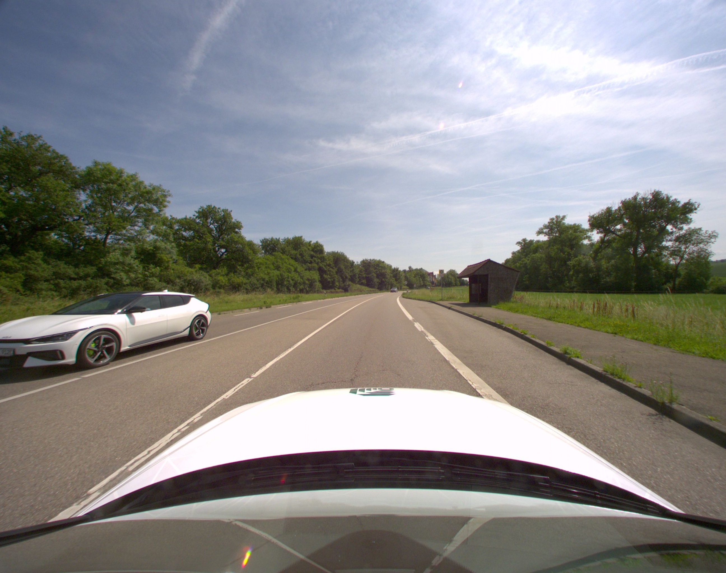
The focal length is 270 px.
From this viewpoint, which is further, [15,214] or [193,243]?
[193,243]

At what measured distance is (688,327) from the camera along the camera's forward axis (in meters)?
7.53

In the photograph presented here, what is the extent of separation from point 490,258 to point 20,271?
93.6 ft

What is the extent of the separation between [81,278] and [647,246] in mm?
117806

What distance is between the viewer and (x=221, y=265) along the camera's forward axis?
1522 inches

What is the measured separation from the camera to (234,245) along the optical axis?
37.4m

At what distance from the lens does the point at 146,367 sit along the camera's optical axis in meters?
5.50

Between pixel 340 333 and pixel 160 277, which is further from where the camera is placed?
pixel 160 277

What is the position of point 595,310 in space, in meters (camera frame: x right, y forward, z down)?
(9.98, 11.92, 1.10)

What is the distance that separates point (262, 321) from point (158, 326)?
6513 mm

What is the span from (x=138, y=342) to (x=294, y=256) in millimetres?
45763

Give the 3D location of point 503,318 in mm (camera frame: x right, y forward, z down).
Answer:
(5586, 11181, 1367)

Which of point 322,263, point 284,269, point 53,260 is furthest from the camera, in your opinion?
point 322,263

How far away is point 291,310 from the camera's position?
19.7 m

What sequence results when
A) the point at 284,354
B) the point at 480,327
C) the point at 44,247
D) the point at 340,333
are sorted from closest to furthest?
1. the point at 284,354
2. the point at 340,333
3. the point at 480,327
4. the point at 44,247

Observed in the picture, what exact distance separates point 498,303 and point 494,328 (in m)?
8.70

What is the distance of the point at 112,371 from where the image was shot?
17.3 ft

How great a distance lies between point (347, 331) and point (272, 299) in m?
21.4

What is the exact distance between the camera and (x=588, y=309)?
11.6 m

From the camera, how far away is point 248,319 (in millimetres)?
14324

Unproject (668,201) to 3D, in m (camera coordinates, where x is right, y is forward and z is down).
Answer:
(83.75, 75.80, -22.85)

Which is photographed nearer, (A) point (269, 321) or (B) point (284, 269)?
(A) point (269, 321)

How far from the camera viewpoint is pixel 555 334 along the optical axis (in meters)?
7.41
